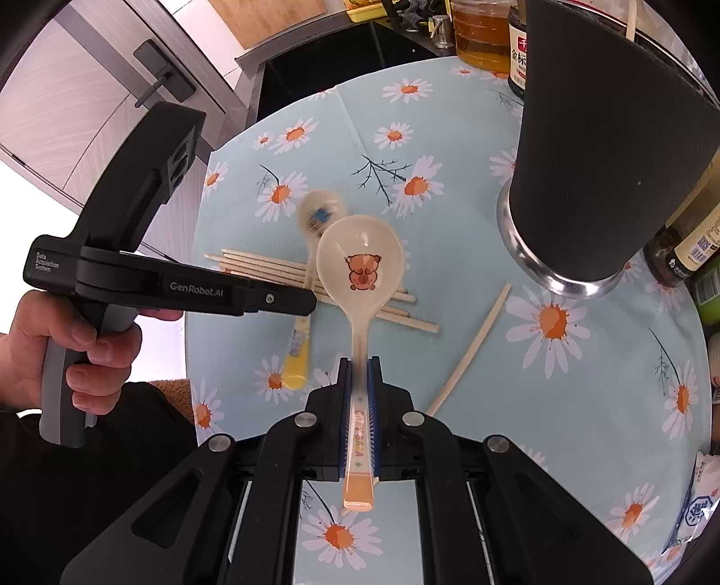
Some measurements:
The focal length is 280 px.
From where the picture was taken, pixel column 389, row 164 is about 23.0 cm away.
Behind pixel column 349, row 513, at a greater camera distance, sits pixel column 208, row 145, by 65.4 cm.
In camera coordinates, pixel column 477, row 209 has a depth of 19.1 cm.
